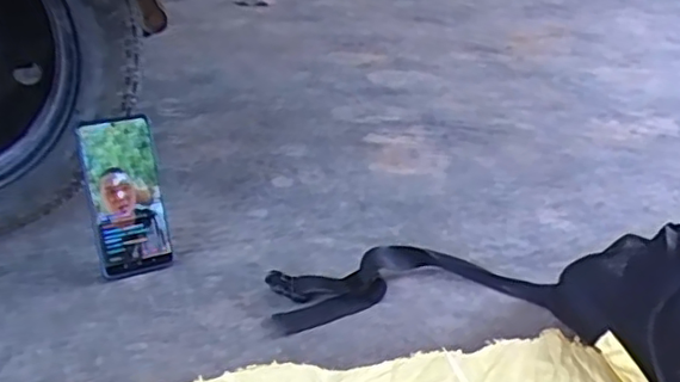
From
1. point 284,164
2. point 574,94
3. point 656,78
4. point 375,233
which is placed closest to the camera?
point 375,233

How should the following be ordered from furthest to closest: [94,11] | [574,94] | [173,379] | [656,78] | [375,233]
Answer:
[656,78] > [574,94] > [375,233] > [94,11] > [173,379]

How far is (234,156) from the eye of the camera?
1079mm

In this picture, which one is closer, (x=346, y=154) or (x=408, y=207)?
(x=408, y=207)

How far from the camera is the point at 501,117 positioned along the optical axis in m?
1.331

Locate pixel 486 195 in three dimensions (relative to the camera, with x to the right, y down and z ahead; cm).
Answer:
(21.4, 0.6, 103.4)

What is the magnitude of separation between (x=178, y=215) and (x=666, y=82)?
124.2 cm

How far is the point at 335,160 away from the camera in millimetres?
1088

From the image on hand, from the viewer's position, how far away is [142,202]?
2.596 ft

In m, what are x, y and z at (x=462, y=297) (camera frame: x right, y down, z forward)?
(0.137, 0.120, 0.793)

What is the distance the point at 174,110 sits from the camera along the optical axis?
122.9 cm

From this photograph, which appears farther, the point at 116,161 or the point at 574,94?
the point at 574,94

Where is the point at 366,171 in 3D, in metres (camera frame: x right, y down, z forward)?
(0.040, -0.030, 1.062)

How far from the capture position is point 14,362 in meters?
0.656

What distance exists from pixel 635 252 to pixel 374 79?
838 millimetres

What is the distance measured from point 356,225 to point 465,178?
0.238 meters

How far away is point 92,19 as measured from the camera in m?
0.723

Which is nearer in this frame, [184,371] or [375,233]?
[184,371]

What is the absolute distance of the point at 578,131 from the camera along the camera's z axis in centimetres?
129.6

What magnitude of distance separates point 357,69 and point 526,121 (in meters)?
0.381

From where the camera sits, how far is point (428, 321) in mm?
750

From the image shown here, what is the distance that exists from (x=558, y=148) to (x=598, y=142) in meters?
0.096

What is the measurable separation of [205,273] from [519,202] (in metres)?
0.476
